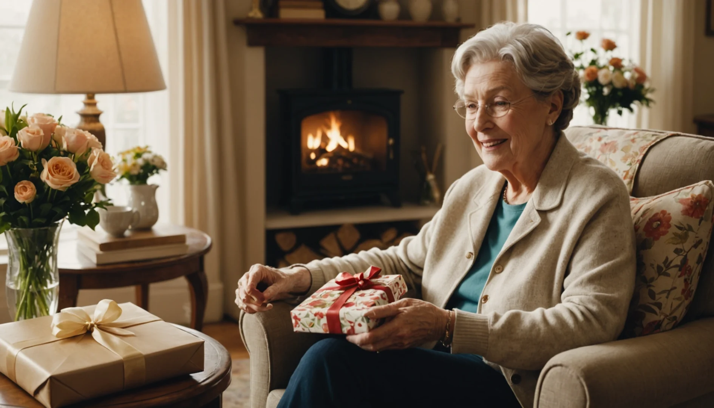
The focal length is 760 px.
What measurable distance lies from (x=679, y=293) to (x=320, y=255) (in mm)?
2458

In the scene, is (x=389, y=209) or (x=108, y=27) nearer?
(x=108, y=27)

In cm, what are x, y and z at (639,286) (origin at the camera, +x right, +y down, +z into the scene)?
(63, 18, 170)

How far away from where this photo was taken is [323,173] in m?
3.81

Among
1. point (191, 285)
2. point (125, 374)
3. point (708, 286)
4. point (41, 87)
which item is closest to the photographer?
point (125, 374)

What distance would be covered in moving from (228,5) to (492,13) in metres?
1.41

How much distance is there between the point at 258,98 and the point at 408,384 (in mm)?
2220

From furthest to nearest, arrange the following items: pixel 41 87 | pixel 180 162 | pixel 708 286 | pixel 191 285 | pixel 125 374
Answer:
pixel 180 162
pixel 191 285
pixel 41 87
pixel 708 286
pixel 125 374

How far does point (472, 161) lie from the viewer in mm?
4094

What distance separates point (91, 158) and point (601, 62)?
149 inches

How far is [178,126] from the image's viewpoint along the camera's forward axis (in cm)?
354

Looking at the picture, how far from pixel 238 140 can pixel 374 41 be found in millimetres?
831

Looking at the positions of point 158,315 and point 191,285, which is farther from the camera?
point 158,315

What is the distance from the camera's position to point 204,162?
355 centimetres

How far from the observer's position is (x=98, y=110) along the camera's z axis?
2535 millimetres

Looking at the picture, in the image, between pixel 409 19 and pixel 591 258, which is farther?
pixel 409 19

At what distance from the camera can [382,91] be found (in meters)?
3.83

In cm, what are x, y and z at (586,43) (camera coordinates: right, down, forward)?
(145, -101, 480)

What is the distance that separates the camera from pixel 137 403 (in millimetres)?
1402

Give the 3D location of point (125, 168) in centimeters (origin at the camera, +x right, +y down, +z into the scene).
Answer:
(-80, -12, 263)

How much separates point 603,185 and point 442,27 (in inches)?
92.3

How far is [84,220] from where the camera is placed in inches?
70.7

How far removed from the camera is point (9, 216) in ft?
5.62
